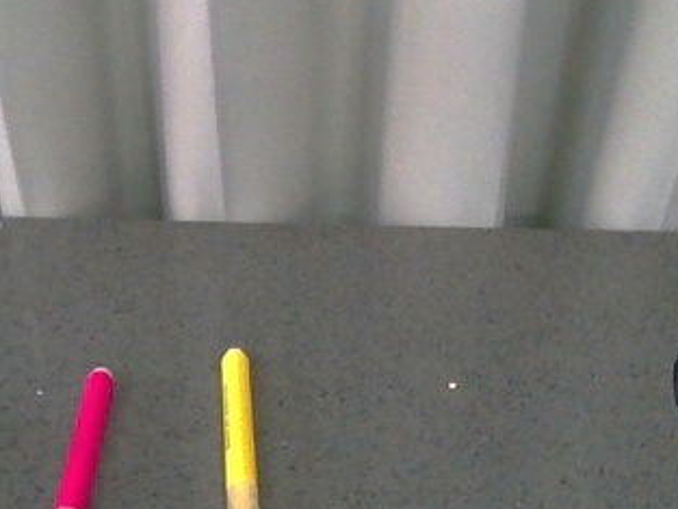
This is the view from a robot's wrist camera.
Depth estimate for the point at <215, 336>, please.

Roughly 21.4 inches.

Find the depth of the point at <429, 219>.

26.3 inches or so.

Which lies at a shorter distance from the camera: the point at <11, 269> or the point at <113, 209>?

It's the point at <11, 269>.

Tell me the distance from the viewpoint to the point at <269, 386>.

Close to 20.1 inches.

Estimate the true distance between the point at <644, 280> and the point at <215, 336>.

11.6 inches or so.

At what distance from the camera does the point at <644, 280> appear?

24.3 inches.

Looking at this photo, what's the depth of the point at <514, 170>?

26.1 inches, roughly.

